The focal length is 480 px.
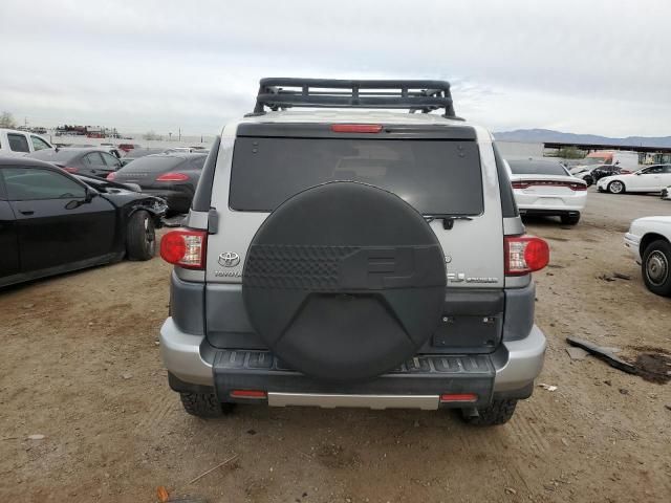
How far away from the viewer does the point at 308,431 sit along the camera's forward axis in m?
2.94

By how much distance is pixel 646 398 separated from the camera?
3.43 m

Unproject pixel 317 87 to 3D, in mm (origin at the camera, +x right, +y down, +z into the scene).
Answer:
(-166, -1483, 4324)

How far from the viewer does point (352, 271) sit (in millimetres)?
2008

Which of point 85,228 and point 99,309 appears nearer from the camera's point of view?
point 99,309

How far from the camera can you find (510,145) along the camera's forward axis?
65188mm

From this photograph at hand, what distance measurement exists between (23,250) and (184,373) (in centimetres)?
376

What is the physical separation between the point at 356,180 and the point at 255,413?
1685mm

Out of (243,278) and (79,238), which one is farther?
(79,238)

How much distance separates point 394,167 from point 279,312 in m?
0.98

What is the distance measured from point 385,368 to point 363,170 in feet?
3.32

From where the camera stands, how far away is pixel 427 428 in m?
3.00

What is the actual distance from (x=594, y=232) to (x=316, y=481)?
10.3 metres

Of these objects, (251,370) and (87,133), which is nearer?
(251,370)

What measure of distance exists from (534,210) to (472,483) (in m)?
8.89

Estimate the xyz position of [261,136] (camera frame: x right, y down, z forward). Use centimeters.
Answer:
(-38, -59, 244)

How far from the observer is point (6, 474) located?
252 cm

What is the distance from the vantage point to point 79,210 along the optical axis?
5.77 m

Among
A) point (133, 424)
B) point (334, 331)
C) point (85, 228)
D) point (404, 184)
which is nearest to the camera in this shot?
point (334, 331)

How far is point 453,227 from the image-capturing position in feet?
7.68

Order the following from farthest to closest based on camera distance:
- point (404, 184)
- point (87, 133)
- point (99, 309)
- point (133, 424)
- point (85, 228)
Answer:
point (87, 133) → point (85, 228) → point (99, 309) → point (133, 424) → point (404, 184)

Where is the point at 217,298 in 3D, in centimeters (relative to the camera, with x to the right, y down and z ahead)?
(-58, 23, 234)

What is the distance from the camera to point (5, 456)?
2.66 meters
